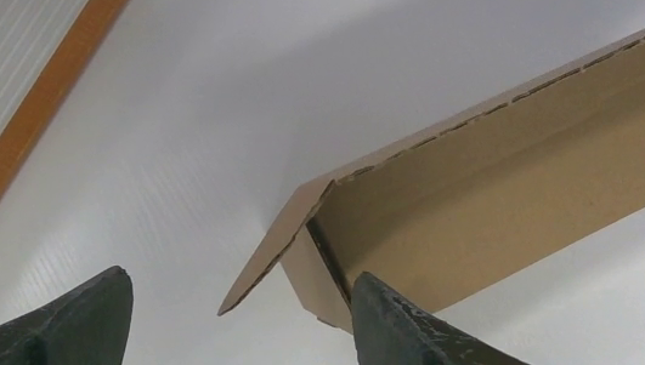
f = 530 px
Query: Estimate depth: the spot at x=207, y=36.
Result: roughly 0.386 meters
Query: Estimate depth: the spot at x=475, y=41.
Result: roughly 0.415 meters
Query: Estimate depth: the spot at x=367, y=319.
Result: roughly 0.125 meters
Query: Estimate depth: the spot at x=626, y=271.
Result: roughly 0.400 meters
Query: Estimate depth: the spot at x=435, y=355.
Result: roughly 0.086 meters
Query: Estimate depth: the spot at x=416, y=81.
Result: roughly 0.402 meters
